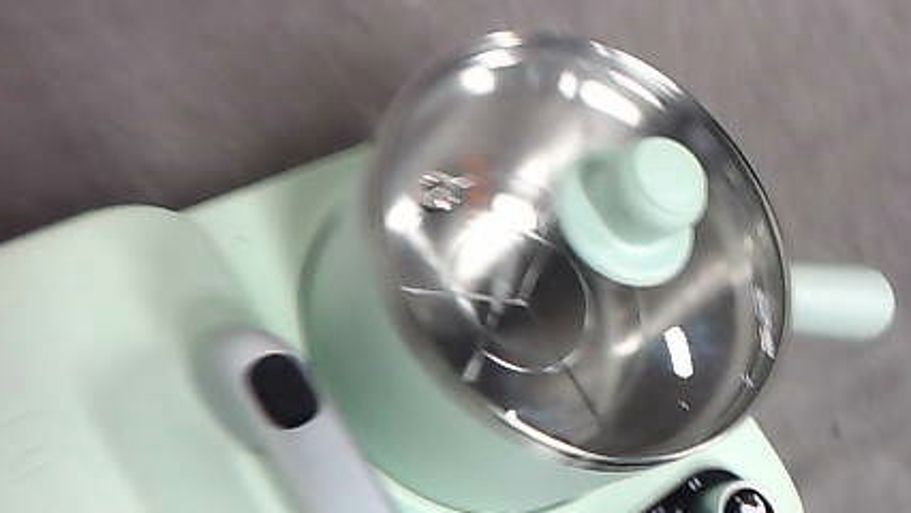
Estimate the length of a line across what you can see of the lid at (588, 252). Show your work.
Actual span ≈ 15.3 cm
Endpoints: (384, 126), (771, 365)
Span in the image = √((771 − 384)² + (365 − 126)²) = 455 px
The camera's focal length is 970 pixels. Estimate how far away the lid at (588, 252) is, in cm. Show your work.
Depth = focal length × actual span / span in the image = 970 × 15.3 / 455 = 32.6 cm
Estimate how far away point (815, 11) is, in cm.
67.1
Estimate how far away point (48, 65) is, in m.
0.42
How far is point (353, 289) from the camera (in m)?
0.31
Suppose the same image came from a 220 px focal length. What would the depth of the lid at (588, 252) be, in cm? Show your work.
Depth = focal length × actual span / span in the image = 220 × 15.3 / 455 = 7.4 cm
